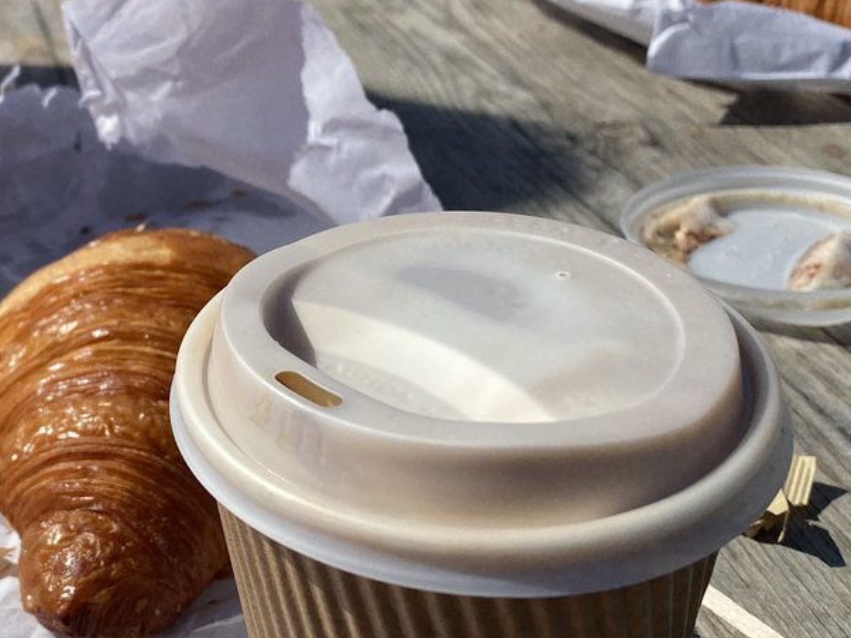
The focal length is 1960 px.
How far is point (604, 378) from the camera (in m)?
0.295
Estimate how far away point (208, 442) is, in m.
0.299
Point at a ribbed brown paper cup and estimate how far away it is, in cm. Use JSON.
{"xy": [469, 538], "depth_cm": 28.2}
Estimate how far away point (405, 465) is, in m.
0.285
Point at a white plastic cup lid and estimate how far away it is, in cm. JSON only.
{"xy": [483, 405], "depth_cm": 29.4}
